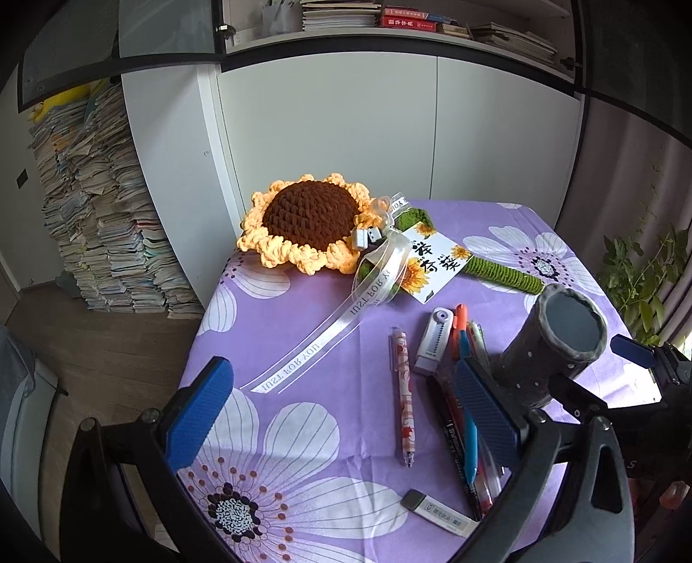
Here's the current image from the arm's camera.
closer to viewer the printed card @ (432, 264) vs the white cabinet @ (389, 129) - The printed card
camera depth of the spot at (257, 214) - 0.348 metres
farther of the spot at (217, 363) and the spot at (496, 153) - The spot at (496, 153)
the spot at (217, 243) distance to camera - 0.678 metres
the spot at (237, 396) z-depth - 0.214 metres
